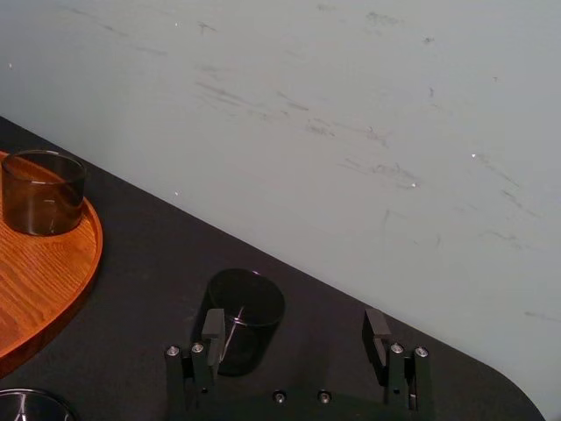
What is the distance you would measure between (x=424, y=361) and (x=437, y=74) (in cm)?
28.4

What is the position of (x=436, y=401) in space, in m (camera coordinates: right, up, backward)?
(0.147, -0.177, -0.326)

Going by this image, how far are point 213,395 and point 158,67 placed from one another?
0.39 meters

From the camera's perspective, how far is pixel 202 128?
1.392 ft

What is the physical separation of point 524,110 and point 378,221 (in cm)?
17.5

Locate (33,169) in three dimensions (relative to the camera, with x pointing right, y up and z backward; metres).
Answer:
(-0.244, 0.045, -0.335)

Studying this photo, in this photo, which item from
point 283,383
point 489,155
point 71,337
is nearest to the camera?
point 71,337

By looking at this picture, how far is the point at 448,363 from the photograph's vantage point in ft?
1.25

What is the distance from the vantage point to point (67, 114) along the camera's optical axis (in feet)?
1.58

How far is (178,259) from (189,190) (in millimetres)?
119

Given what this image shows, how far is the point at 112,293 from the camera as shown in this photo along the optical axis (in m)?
0.30

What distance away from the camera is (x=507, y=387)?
0.38 meters

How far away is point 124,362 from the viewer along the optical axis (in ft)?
0.83

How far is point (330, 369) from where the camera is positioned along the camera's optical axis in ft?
1.03

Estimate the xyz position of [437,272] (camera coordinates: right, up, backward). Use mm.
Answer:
(179, -65, -395)

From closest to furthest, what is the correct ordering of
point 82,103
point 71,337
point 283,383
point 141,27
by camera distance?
point 71,337
point 283,383
point 141,27
point 82,103

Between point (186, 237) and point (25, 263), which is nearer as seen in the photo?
point (25, 263)

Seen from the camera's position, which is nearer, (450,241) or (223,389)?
(223,389)

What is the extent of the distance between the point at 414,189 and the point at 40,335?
355 millimetres

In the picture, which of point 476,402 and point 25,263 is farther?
point 476,402

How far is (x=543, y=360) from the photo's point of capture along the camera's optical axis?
391mm

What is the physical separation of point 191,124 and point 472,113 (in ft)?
1.02

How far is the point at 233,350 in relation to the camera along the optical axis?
0.26 m
